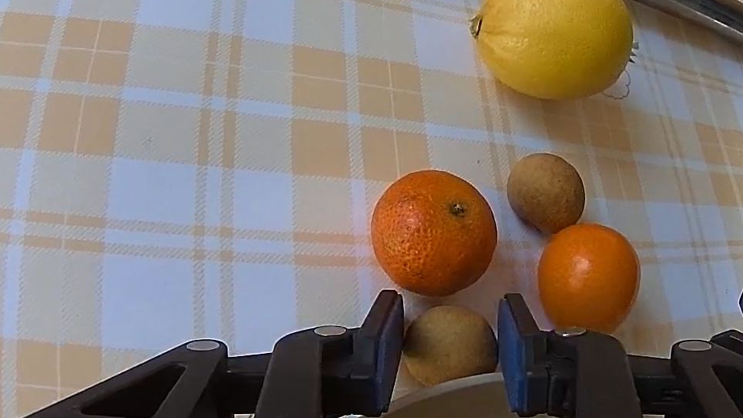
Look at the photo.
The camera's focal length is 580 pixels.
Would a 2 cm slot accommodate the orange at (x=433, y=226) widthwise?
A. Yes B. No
B
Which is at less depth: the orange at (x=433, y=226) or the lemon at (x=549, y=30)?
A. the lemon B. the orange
B
